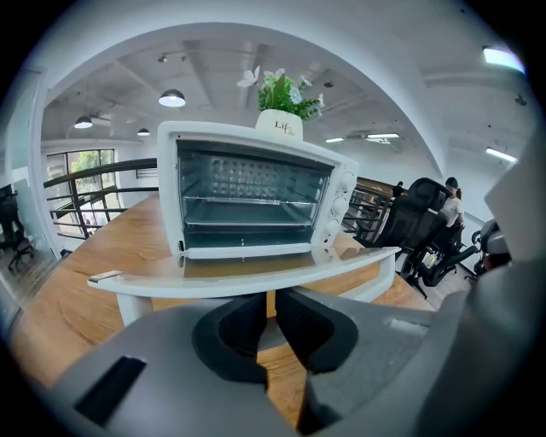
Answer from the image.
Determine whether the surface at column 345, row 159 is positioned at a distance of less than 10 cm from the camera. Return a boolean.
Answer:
False
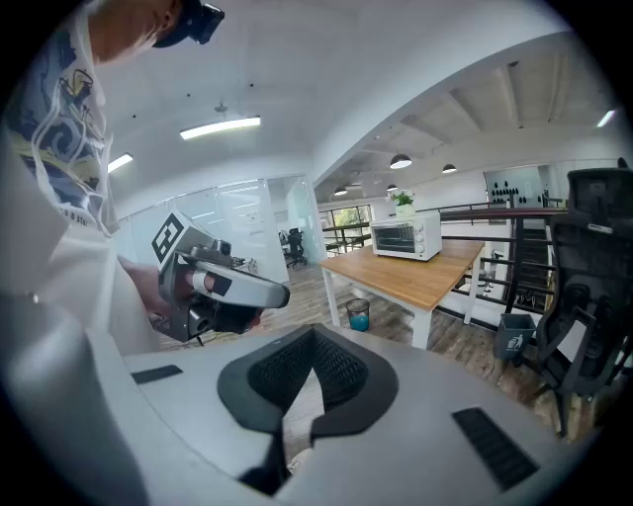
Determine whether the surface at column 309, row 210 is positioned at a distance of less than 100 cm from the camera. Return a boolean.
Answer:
False
